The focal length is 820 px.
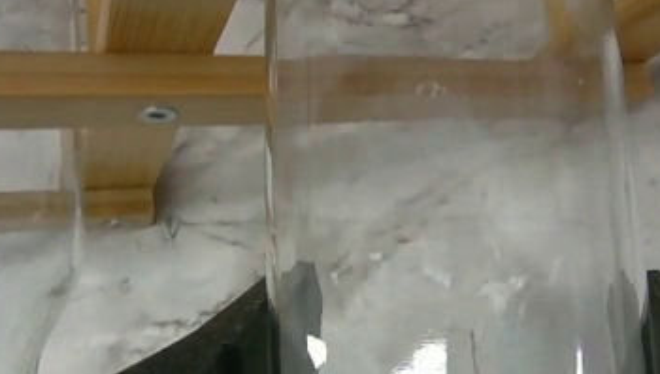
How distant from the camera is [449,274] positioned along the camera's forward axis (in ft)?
0.393

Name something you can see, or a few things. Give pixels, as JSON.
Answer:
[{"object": "clear bottle", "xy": [455, 157]}]

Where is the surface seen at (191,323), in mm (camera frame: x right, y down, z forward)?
(-41, 42, 266)

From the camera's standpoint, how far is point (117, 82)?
0.161 meters

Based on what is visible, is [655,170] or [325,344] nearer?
[325,344]

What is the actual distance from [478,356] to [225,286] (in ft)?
0.507

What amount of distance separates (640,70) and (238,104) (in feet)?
0.318

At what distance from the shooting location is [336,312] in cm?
12.2

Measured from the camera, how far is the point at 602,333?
0.123 meters

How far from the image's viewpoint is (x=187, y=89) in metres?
0.164

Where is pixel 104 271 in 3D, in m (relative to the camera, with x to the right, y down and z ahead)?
(-0.071, 0.027, 0.286)

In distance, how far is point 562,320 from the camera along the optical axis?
0.396 ft

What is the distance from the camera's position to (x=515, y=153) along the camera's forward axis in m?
0.125

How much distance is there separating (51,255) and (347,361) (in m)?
0.114

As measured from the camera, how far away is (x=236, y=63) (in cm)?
16.7

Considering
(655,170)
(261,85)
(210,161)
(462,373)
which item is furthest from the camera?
(210,161)

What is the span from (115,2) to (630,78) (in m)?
0.119

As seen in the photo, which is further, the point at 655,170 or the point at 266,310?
the point at 655,170
